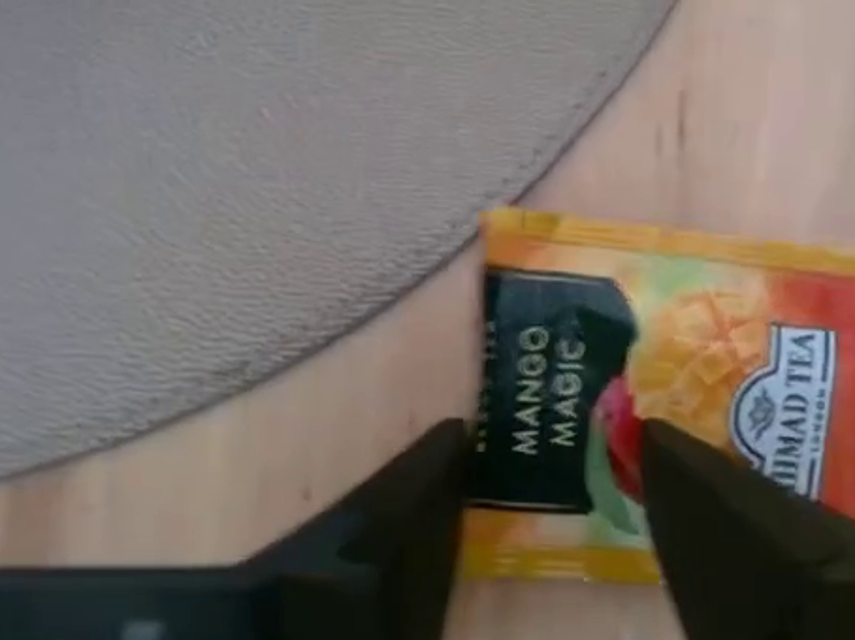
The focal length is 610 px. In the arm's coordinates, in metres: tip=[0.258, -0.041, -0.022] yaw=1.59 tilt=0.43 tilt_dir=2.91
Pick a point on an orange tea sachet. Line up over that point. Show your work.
Orange tea sachet: pixel (673, 407)
Where the gripper would land: (554, 450)
Offset right in the picture ≈ 0.015 m
Offset up in the picture ≈ 0.009 m
Picture right, in the arm's axes = (cos(yaw), sin(yaw)) = (cos(1.59), sin(1.59)) = (-0.019, 1.000)
Picture up, in the arm's axes = (-sin(yaw), cos(yaw)) = (-1.000, -0.019)
Move = offset right · picture right + offset up · picture up = 0.015 · (-0.019, 1.000) + 0.009 · (-1.000, -0.019) = (-0.009, 0.015) m
Target = tip + move = (0.258, -0.041) + (-0.009, 0.015) = (0.249, -0.026) m
Distance to move = √((-0.009)² + 0.015²) = 0.017 m
Already lined up (within 0.02 m)? 0.017 < 0.02, so yes
